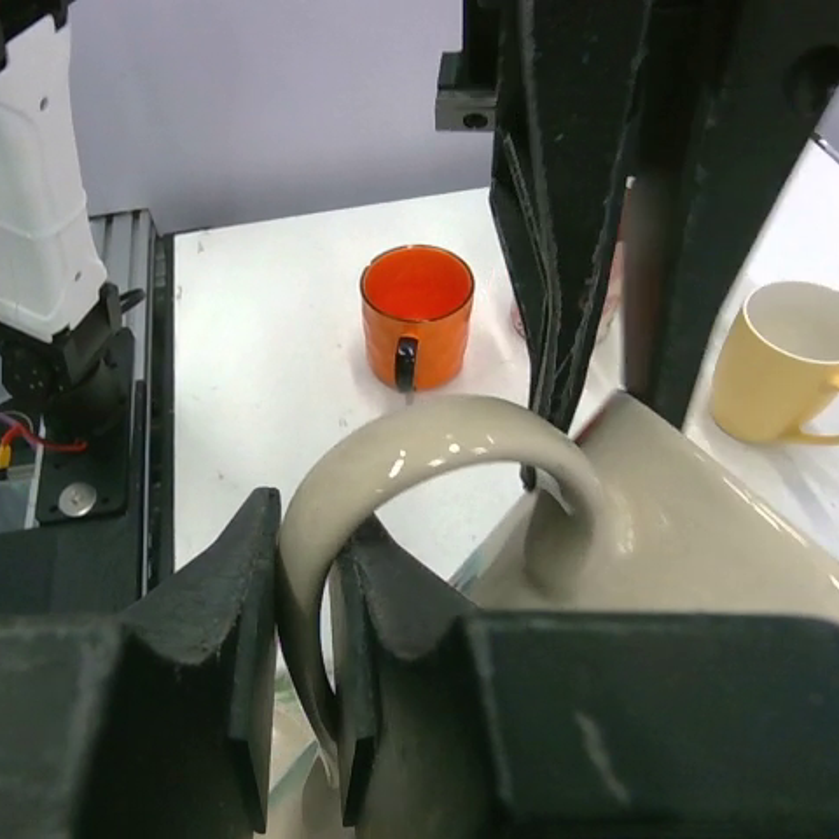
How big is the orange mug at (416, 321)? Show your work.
Actual size: about 11.6 cm
Edges: (416, 245), (416, 388)
Apparent size = 388 - 245 = 143 px
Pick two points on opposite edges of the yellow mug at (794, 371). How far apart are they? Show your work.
Actual size: about 11.1 cm
Edges: (794, 282), (794, 441)
Apparent size = 441 - 282 = 159 px
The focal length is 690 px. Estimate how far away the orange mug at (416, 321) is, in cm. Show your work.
Distance = focal length * actual size / apparent size = 690 * 11.6 / 143 = 56.0 cm
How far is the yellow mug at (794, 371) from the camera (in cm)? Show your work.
Distance = focal length * actual size / apparent size = 690 * 11.1 / 159 = 48.2 cm
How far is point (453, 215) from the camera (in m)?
0.716
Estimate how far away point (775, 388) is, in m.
0.456
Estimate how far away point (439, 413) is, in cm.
10.9
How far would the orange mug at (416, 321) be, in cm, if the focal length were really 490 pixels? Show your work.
Distance = focal length * actual size / apparent size = 490 * 11.6 / 143 = 39.7 cm
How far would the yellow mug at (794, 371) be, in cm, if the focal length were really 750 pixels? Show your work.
Distance = focal length * actual size / apparent size = 750 * 11.1 / 159 = 52.4 cm
